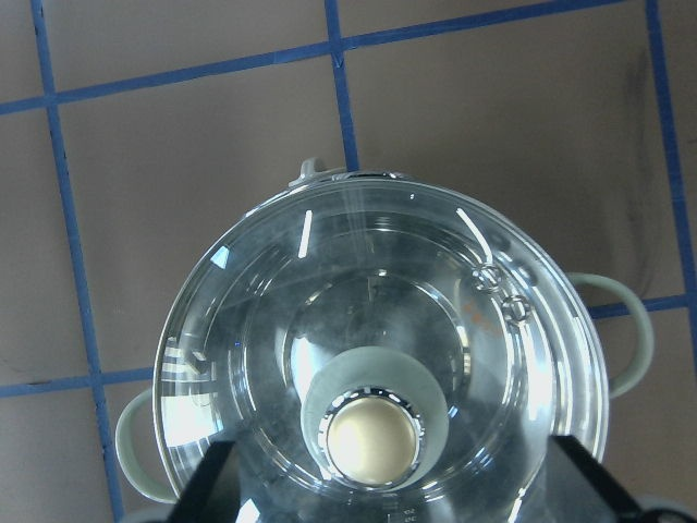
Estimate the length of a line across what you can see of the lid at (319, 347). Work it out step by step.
Physical size ≈ 23.3 cm
Edges: (160, 347), (599, 347)
Size in the image = 599 - 160 = 439 px
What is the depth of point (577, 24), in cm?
38.5
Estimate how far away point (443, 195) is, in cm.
26.5
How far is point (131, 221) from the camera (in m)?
0.417
